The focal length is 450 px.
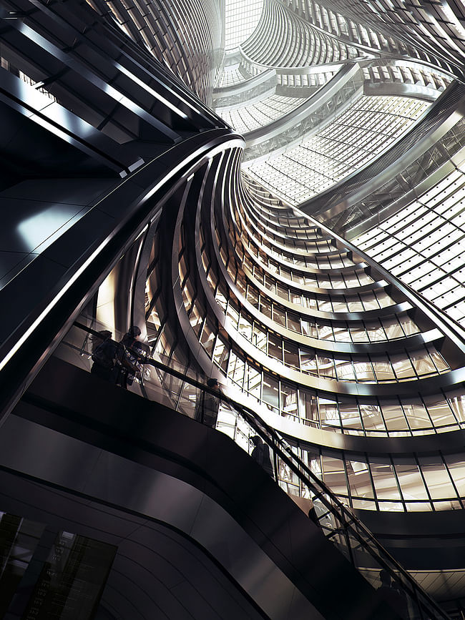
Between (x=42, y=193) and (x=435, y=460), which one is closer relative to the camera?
(x=42, y=193)

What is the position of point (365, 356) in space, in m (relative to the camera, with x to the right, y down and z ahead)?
(7.93, 2.76, 26.66)

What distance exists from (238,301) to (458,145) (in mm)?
36772

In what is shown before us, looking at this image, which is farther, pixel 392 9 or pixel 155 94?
pixel 392 9

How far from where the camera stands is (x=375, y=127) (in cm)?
7100

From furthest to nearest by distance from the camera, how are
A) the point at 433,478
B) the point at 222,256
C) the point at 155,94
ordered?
1. the point at 222,256
2. the point at 433,478
3. the point at 155,94

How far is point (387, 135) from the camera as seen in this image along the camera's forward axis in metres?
65.6

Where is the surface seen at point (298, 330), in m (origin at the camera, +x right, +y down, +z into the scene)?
(4.14, 1.25, 28.06)

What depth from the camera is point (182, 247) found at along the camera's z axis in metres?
17.5

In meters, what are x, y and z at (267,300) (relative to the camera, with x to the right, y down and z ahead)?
(2.14, -0.57, 27.66)

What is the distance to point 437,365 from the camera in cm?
2552

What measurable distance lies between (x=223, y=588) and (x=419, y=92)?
67.6m

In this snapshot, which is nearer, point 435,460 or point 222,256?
point 435,460

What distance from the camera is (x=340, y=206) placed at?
187 ft

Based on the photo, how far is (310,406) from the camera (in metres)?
22.6

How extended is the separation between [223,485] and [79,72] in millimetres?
7929

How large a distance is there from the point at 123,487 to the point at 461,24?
102 ft

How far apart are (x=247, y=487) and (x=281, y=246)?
1255 inches

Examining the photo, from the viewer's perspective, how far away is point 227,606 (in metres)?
6.67

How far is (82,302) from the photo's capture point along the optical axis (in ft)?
17.3

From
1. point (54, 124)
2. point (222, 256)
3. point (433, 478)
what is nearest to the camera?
point (54, 124)

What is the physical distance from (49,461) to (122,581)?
268 cm

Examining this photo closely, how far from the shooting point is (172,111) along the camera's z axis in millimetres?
12898
